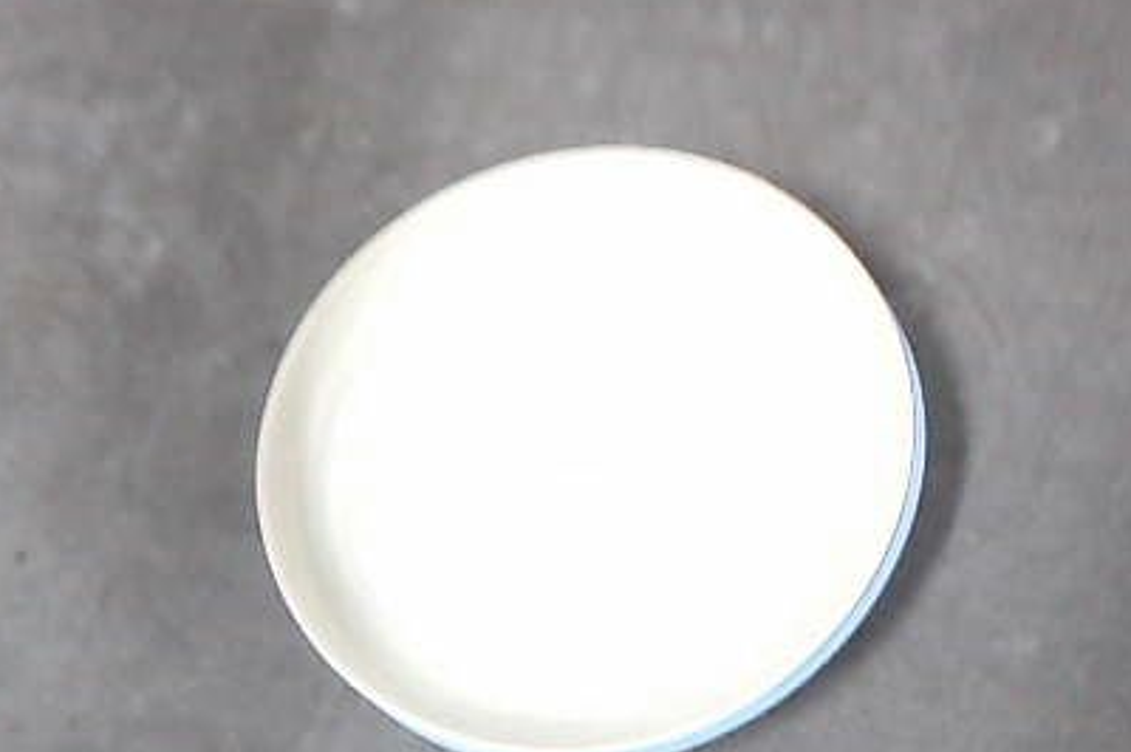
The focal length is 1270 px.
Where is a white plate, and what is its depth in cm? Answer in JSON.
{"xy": [595, 453], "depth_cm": 41.6}
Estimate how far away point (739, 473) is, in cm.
39.7
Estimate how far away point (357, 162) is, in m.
0.50
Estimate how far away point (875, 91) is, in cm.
44.3
